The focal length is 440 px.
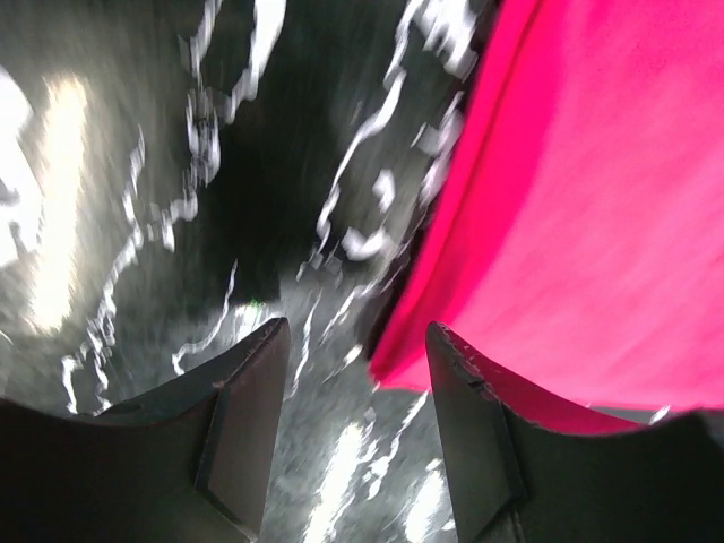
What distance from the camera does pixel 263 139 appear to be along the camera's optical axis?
13.6 centimetres

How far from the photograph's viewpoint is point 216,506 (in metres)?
0.08

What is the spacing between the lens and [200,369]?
0.10 m

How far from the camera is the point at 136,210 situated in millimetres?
133

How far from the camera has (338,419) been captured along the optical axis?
194 mm

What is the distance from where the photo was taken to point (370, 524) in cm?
23.3

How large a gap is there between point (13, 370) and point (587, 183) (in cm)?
20.8

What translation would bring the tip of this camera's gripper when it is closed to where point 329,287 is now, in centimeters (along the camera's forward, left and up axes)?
(1.6, 1.1, 1.5)

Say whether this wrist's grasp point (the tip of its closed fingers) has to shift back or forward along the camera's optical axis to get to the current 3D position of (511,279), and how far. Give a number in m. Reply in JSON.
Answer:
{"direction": "forward", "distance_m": 0.023}

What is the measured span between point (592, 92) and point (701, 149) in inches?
2.36

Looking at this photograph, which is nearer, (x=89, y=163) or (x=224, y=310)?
(x=89, y=163)

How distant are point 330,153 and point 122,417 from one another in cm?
10.3

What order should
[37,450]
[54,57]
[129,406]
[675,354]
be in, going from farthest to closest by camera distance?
[675,354] → [54,57] → [129,406] → [37,450]

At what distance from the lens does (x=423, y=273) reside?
170 millimetres

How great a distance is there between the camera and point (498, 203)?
15.7cm

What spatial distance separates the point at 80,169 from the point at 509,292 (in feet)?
0.50

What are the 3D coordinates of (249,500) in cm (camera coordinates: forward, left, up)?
(10.0, 2.6, -5.1)

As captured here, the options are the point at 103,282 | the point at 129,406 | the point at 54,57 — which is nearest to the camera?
the point at 129,406

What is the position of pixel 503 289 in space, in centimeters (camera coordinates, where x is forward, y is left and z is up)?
(17.3, -5.5, -0.5)

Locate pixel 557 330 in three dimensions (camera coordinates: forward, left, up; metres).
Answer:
(0.187, -0.082, -0.024)

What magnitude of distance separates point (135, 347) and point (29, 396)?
0.04m

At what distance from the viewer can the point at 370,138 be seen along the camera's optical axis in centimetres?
14.6

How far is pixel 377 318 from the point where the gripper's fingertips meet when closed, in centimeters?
3.0

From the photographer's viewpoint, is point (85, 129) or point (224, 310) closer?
point (85, 129)

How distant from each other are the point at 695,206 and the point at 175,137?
0.664 feet

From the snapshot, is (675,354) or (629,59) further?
(675,354)

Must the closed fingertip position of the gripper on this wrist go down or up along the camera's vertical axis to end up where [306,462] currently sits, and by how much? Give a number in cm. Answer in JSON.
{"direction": "down", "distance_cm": 6.5}
